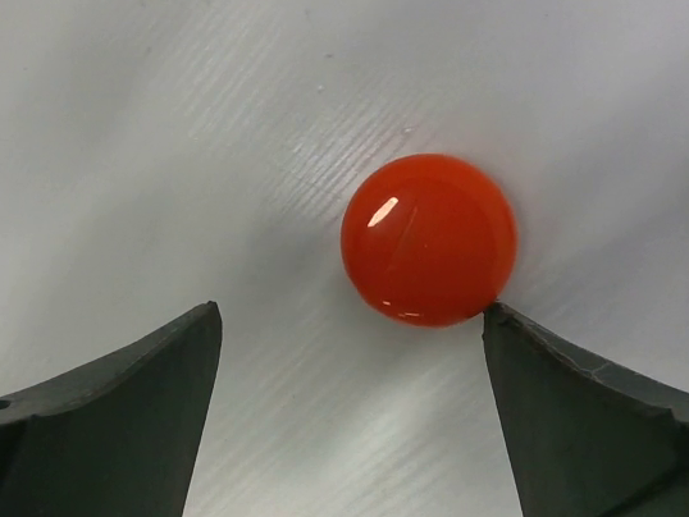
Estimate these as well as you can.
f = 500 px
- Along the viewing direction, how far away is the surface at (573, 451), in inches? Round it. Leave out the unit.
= 3
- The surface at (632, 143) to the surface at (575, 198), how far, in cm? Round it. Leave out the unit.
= 2
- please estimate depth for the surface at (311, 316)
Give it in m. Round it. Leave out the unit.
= 0.16
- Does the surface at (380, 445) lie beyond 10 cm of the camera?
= yes
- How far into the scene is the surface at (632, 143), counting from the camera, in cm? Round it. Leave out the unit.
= 13
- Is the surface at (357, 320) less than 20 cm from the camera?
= yes
